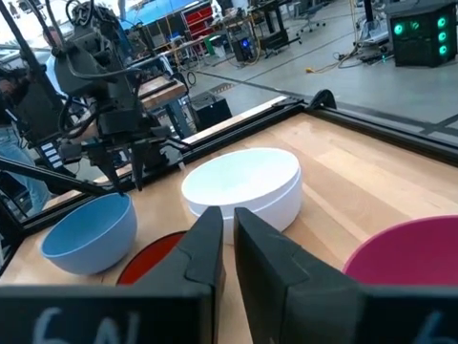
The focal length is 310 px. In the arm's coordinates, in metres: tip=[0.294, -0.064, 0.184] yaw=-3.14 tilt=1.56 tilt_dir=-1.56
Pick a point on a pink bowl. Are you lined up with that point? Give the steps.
Pink bowl: pixel (444, 249)
Spot straight below the gripper: below the image
Offset right in the image ≈ 0.126 m
Offset up in the image ≈ 0.094 m
Image right, in the arm's axes = (cos(yaw), sin(yaw)) = (cos(-3.14), sin(-3.14)) = (-1.000, -0.002)
Image up, in the arm's axes = (-sin(yaw), cos(yaw)) = (0.002, -1.000)
Move = offset right × image right + offset up × image up = 0.126 × (-1.000, -0.002) + 0.094 × (0.002, -1.000) = (-0.126, -0.094) m
New position = tip + move = (0.294, -0.064) + (-0.126, -0.094) = (0.168, -0.158) m
Distance to move = √((-0.126)² + (-0.094)²) = 0.157 m
Lined up (within 0.02 m)? 0.157 ≥ 0.02, so no
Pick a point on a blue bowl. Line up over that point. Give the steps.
Blue bowl: pixel (79, 254)
Spot straight below the gripper: below the image
Offset right in the image ≈ -0.237 m
Offset up in the image ≈ 0.248 m
Image right, in the arm's axes = (cos(yaw), sin(yaw)) = (cos(-3.14), sin(-3.14)) = (-1.000, -0.002)
Image up, in the arm's axes = (-sin(yaw), cos(yaw)) = (0.002, -1.000)
Move = offset right × image right + offset up × image up = -0.237 × (-1.000, -0.002) + 0.248 × (0.002, -1.000) = (0.237, -0.248) m
New position = tip + move = (0.294, -0.064) + (0.237, -0.248) = (0.531, -0.312) m
Distance to move = √(0.237² + (-0.248)²) = 0.343 m
Lined up before moving (within 0.02 m)? 0.343 ≥ 0.02, so no
